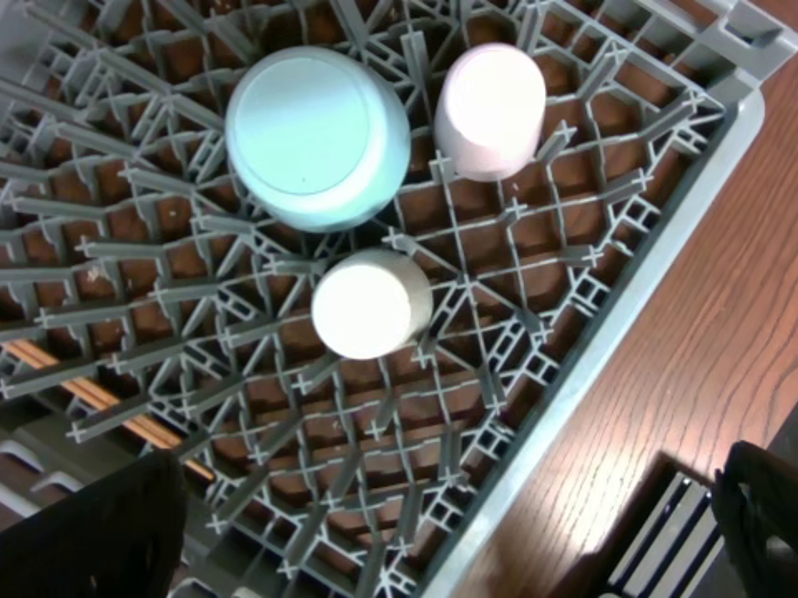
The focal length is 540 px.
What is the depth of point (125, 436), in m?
0.428
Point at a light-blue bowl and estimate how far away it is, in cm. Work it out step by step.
Position in the image: (316, 115)
Endpoints: (250, 70), (384, 204)
Size in the image = √((384 − 250)² + (204 − 70)²) = 190 px
True size ≈ 11.2 cm
Depth = focal length × true size ÷ size in the image = 540 × 11.2 ÷ 190 = 31.8 cm
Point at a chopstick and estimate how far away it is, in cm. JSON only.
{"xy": [93, 396], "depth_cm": 41.3}
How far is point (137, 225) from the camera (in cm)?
42.0
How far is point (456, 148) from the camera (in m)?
0.344
